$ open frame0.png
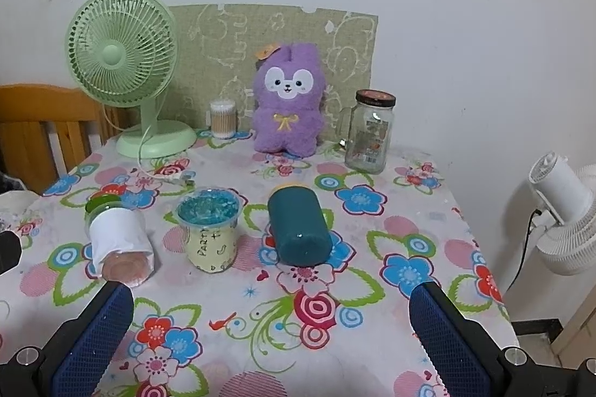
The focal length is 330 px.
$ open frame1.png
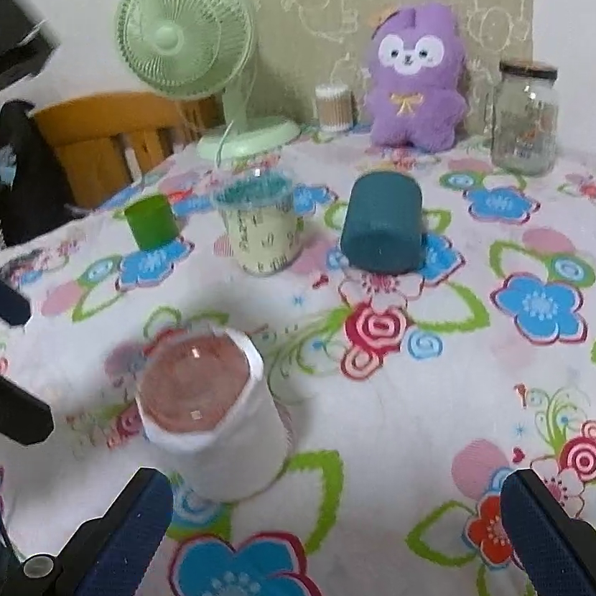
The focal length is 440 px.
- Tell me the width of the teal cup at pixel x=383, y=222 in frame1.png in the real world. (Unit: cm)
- Side to side, the width of the teal cup at pixel x=383, y=222 in frame1.png is about 6.4 centimetres.
